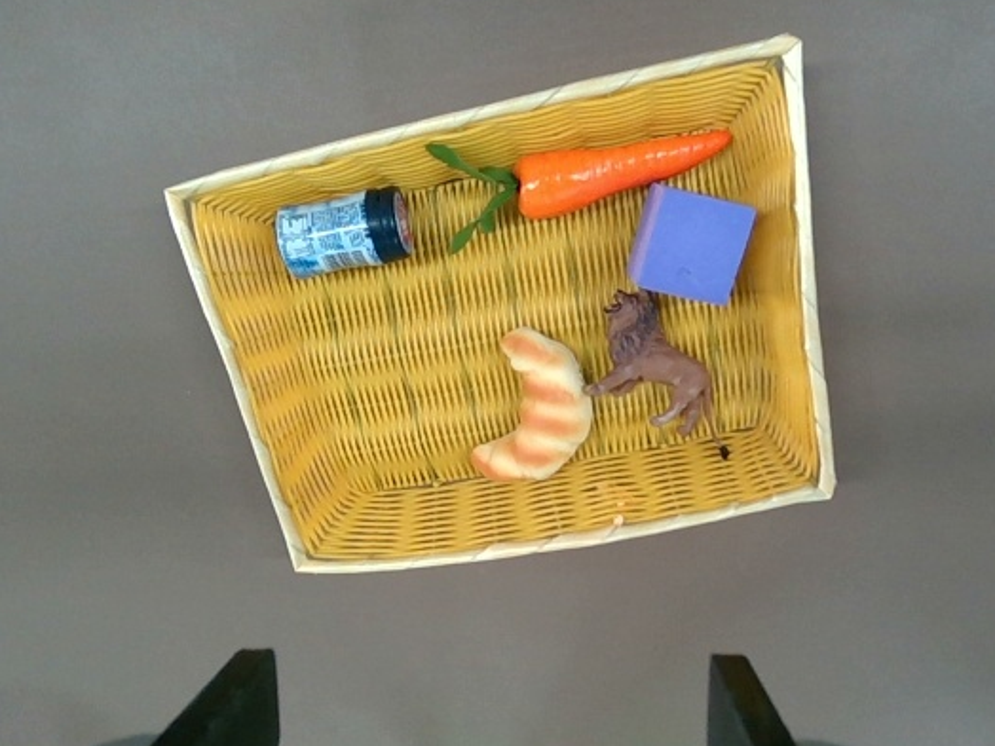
(1) how far from the yellow basket at (369, 373) are the gripper tips right now
Reply in plain English.
Solution: The separation between the fingertips and the yellow basket at (369, 373) measures 41.0 centimetres.
(2) To point the jaws dead-on at the croissant at (555, 409), how much should they move horizontally and vertically in the gripper's frame? Reply in plain English.
Solution: The horizontal and vertical correction to target the croissant at (555, 409) is 1.8 centimetres to the right and 1.6 centimetres up.
(3) The croissant at (555, 409) — how far ahead of the fingertips along the approach axis? Reply in plain English.
Solution: The approach depth from the fingertips to the croissant at (555, 409) is about 35.0 centimetres.
